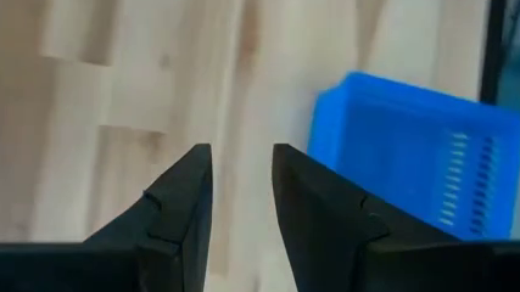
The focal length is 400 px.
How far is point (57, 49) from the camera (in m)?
0.264
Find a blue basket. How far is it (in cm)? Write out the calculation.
Pixel: (424, 145)
Edges: (311, 130), (517, 183)
Size in pixels = sqrt((517 - 311)^2 + (183 - 130)^2) = 213 px
Real size: about 16.5 cm
Distance = focal length * real size / size in pixels = 400 * 16.5 / 213 = 31.0 cm
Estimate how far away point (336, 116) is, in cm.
27.3
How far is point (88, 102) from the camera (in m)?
0.269
